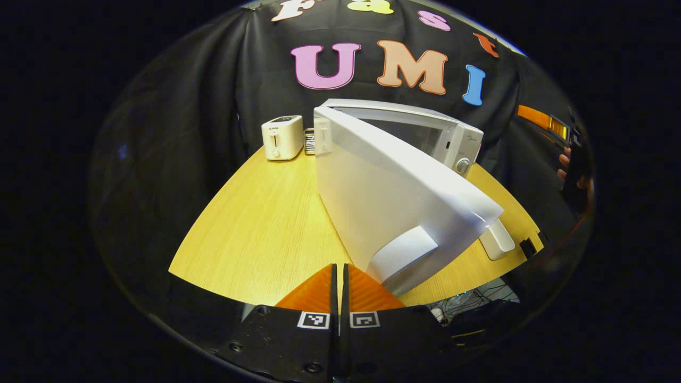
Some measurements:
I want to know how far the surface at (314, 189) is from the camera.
Around 449 millimetres

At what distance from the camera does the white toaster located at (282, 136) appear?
Around 516 millimetres

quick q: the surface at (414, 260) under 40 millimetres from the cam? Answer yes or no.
No

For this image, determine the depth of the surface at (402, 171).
Around 114 millimetres

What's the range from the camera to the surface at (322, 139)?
Around 274 millimetres

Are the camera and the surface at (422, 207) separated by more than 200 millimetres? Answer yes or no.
No

